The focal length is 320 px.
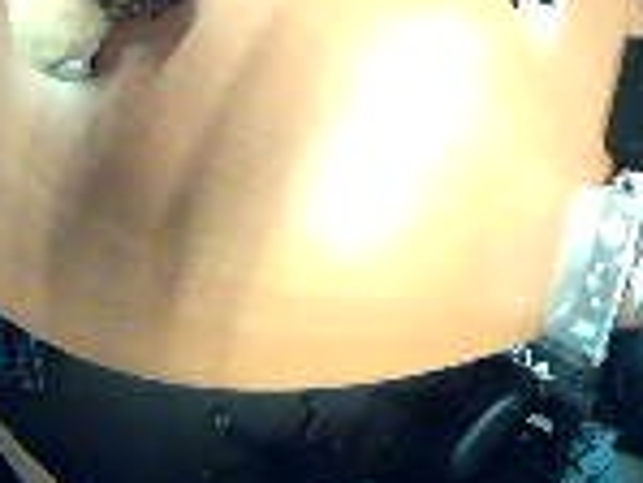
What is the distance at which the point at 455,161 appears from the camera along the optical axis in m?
0.410

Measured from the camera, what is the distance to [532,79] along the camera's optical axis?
413 mm

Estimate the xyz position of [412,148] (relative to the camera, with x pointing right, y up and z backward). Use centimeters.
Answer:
(10.5, 10.9, -37.3)

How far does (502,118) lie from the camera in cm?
41.8

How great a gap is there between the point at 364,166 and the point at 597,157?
0.734 meters

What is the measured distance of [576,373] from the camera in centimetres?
82.3

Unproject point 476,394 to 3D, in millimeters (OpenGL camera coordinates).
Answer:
(653, -800, -1483)

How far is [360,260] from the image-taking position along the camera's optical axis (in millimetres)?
404

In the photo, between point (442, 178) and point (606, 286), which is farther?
point (606, 286)

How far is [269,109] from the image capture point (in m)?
0.295

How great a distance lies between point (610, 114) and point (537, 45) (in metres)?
0.483

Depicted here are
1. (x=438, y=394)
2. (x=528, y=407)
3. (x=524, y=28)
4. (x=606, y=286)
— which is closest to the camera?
(x=524, y=28)

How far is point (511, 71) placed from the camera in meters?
0.386

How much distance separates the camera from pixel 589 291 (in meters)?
0.589

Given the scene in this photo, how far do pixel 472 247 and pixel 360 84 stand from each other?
12.71 inches

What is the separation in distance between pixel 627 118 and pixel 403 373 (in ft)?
2.755

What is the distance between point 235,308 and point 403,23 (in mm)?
353

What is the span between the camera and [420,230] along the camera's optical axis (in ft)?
1.407

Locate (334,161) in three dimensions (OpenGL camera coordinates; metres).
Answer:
(0.011, 0.081, -0.341)

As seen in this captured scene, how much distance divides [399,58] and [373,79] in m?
0.043

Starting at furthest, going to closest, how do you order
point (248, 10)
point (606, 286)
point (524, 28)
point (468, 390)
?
point (468, 390) → point (606, 286) → point (524, 28) → point (248, 10)

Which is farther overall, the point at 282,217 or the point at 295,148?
the point at 282,217

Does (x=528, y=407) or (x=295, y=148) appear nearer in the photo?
(x=295, y=148)
